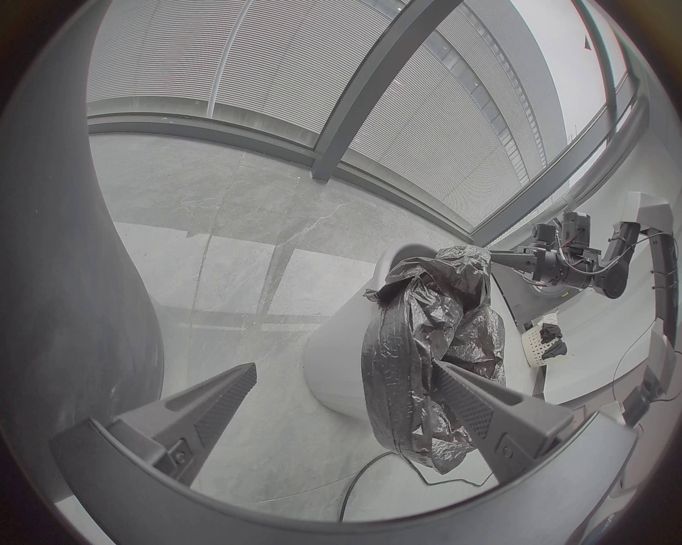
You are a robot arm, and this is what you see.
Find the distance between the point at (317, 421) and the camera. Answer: 26.1 centimeters
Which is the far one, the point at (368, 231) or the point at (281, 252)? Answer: the point at (368, 231)
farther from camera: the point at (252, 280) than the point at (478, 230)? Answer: no
